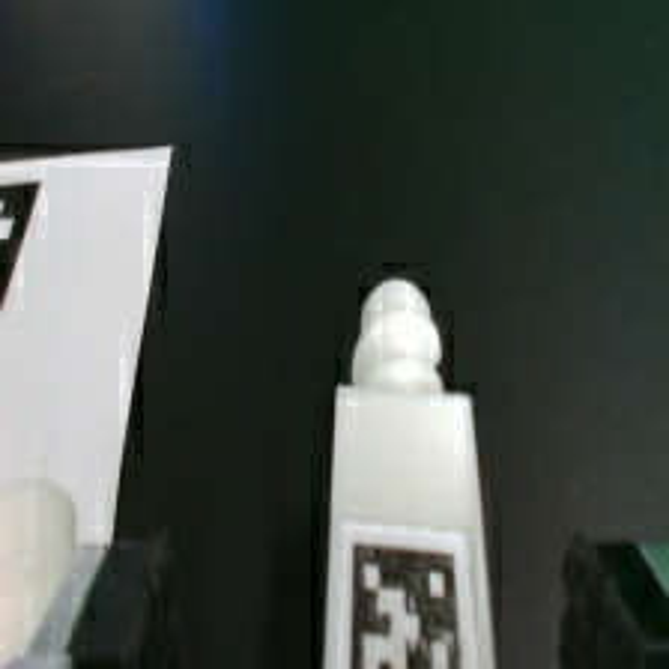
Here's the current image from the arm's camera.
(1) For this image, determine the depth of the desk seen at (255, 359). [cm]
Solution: about 15.2 centimeters
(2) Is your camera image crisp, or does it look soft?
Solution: The image looks soft, with blocky compression marks around the edges of things.
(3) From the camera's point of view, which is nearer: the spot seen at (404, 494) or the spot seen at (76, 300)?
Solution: the spot seen at (404, 494)
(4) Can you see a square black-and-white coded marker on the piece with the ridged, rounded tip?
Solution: Yes, there is a square coded marker on that piece.
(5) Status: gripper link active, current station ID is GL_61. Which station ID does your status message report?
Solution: GL_61
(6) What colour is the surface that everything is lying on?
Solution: The surface is very dark, close to black.
